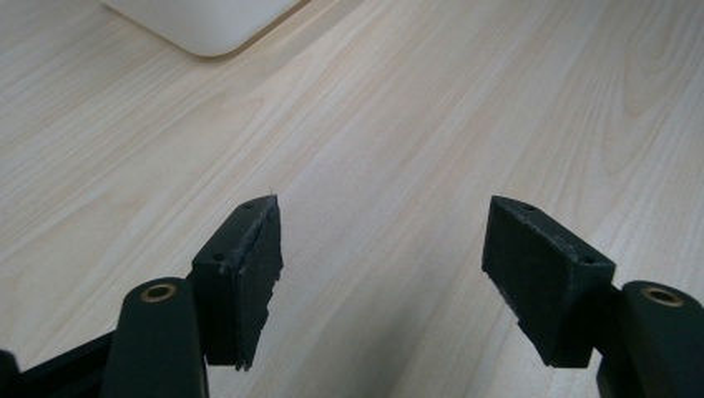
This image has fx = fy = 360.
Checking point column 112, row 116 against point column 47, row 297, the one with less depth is point column 47, row 297.
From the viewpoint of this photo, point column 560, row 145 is 17.7 cm away.
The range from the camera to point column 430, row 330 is 13.6 cm.
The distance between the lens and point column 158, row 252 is 15.4 cm.
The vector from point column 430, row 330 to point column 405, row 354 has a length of 1.3 cm.
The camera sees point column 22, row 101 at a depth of 20.1 cm.
